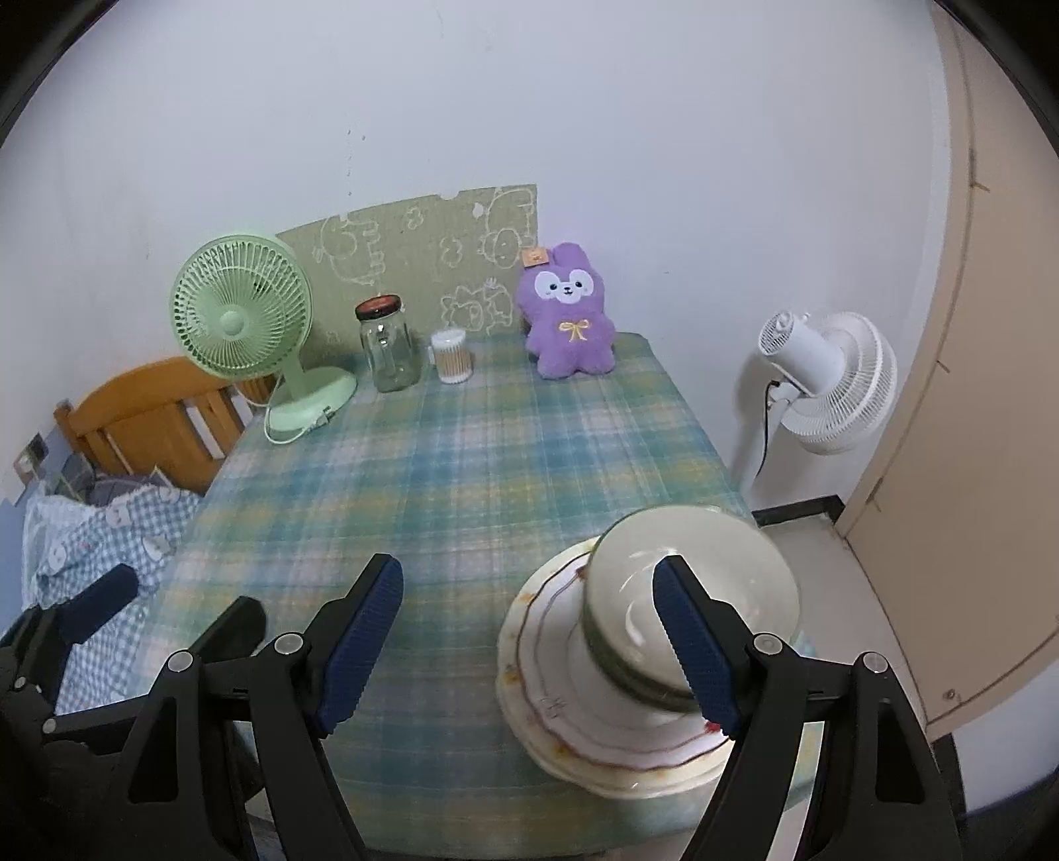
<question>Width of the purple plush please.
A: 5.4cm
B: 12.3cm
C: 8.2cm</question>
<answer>B</answer>
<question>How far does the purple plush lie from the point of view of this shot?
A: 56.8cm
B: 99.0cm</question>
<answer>A</answer>
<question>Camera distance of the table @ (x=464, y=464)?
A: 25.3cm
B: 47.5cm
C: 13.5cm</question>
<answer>B</answer>
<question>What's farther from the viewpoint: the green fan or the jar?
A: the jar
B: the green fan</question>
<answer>A</answer>
